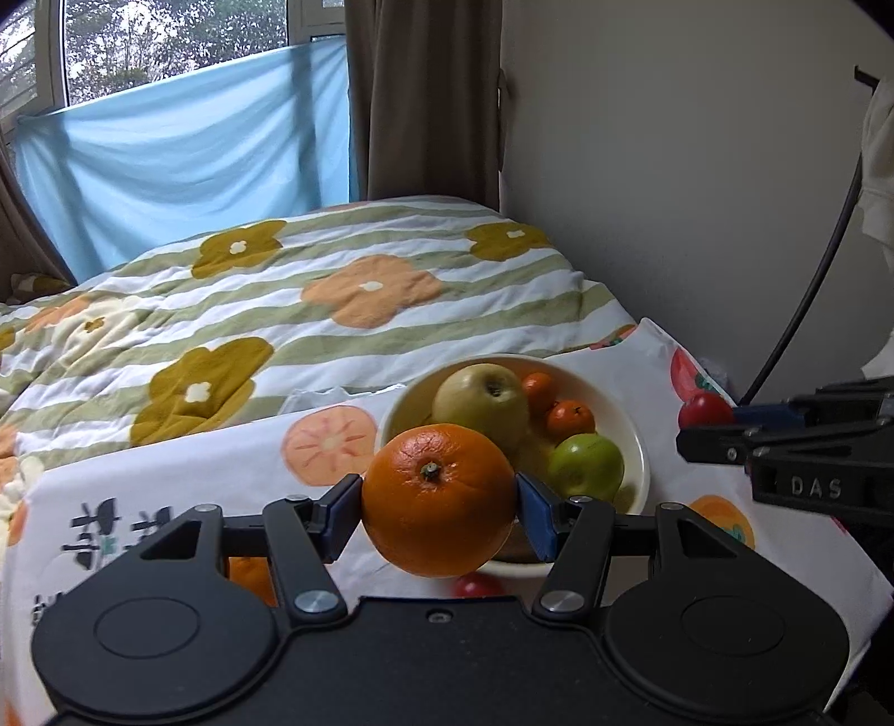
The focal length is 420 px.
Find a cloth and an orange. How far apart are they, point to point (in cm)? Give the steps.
Cloth: pixel (122, 175), depth: about 100.4 cm
Orange: pixel (439, 487), depth: about 12.5 cm
Difference across the image: about 136.9 cm
Depth difference = 100.4 - 12.5 = 87.9 cm
Straight-line distance = sqrt(difference across the image^2 + depth difference^2) = sqrt(136.9^2 + 87.9^2) = 162.7 cm
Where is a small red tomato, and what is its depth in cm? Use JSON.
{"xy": [705, 409], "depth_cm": 17.3}
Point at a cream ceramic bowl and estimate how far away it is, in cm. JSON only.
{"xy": [411, 412], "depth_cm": 32.5}
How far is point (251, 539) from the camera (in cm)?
9.3
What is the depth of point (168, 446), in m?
0.322
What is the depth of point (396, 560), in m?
0.129
